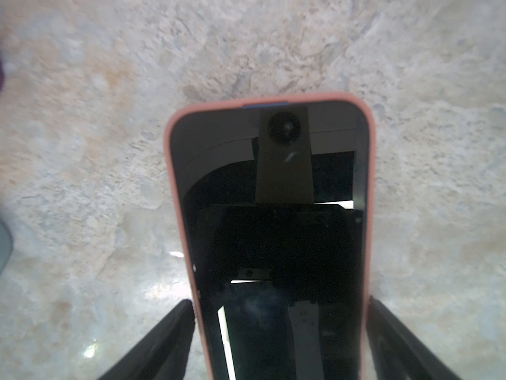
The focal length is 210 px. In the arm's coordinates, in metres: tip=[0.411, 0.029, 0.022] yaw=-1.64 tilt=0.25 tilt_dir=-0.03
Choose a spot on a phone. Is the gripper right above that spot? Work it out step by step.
Phone: pixel (274, 230)
Spot straight below the gripper: (277, 312)
Gap right in the picture: about -0.001 m
Gap up in the picture: about 0.037 m
Picture right, in the arm's axes = (cos(yaw), sin(yaw)) = (cos(-1.64), sin(-1.64)) = (-0.069, -0.998)
Picture up, in the arm's axes = (-sin(yaw), cos(yaw)) = (0.998, -0.069)
Move = gap right * picture right + gap up * picture up = -0.001 * (-0.069, -0.998) + 0.037 * (0.998, -0.069) = (0.037, -0.002) m
Goal = tip + move = (0.411, 0.029) + (0.037, -0.002) = (0.448, 0.027) m
Distance to move = sqrt(0.037^2 + (-0.002)^2) = 0.037 m
Lined up (within 0.02 m)? 0.037 >= 0.02, so no
